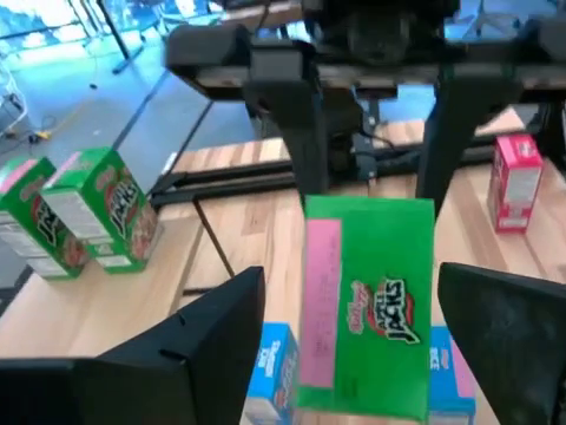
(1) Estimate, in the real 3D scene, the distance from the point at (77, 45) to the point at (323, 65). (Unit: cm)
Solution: 580.9 cm
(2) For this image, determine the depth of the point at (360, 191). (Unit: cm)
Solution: 67.4 cm
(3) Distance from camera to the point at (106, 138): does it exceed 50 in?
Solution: yes
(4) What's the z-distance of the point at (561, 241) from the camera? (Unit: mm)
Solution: 501 mm
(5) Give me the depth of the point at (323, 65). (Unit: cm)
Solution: 16.7 cm
